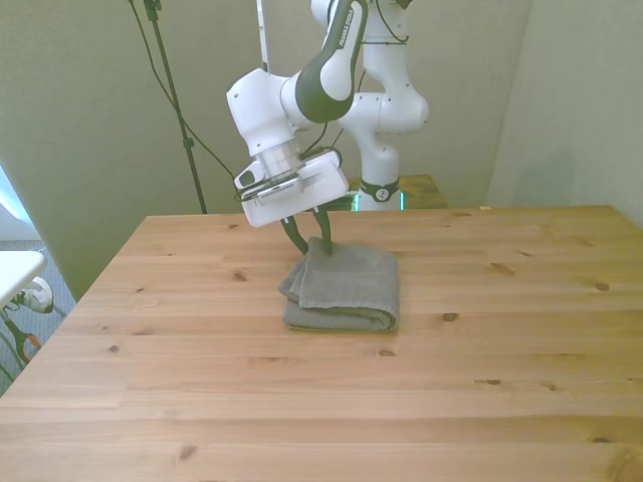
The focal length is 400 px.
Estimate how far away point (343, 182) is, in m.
0.694
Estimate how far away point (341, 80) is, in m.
0.629
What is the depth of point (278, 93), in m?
0.696
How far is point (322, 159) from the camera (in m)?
0.686
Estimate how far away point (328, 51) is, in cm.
63.4
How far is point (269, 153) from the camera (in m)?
0.671
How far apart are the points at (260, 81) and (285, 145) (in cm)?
10.9
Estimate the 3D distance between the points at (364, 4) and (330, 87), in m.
0.198
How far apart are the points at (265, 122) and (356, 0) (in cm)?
26.6
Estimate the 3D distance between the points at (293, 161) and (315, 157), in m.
0.042
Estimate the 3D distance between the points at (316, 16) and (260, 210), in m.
0.385
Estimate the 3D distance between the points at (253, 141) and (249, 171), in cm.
5.4
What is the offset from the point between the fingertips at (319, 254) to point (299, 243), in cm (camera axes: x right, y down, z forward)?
-3.8, -2.2, -1.3
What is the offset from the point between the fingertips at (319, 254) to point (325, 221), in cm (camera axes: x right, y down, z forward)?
0.9, -6.3, -3.8
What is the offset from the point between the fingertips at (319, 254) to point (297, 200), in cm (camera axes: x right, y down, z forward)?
-4.0, -10.0, -5.1
